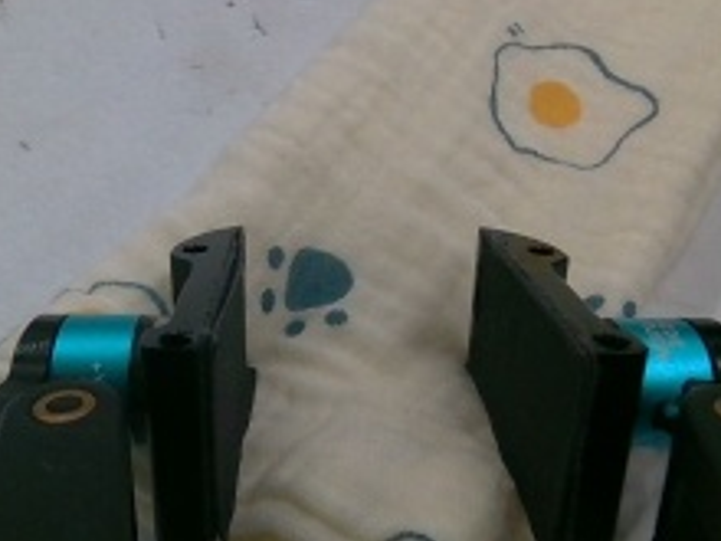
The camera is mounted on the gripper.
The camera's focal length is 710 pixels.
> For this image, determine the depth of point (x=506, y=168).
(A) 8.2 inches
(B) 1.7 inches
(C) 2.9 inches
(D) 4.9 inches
(D)
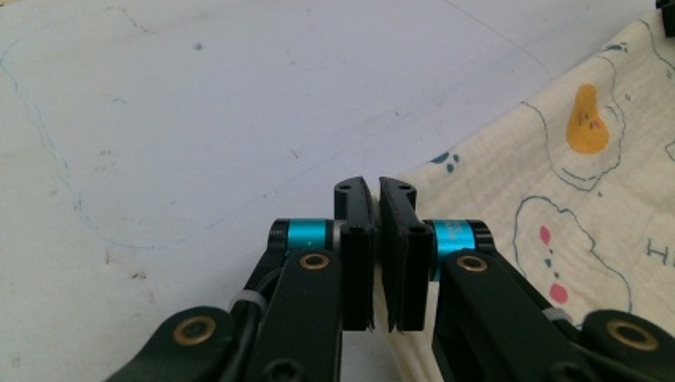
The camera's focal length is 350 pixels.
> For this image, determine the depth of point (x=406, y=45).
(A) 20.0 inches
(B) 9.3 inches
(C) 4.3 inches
(B)
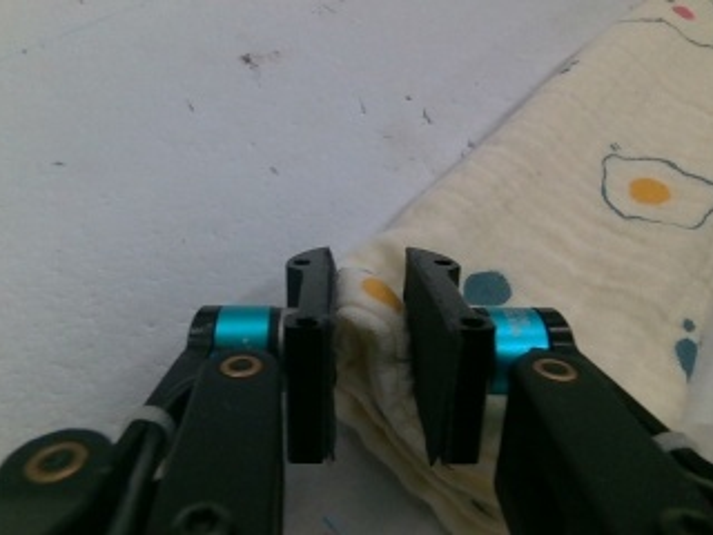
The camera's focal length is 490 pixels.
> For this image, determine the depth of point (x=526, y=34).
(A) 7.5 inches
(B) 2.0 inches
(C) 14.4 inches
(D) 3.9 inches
(A)
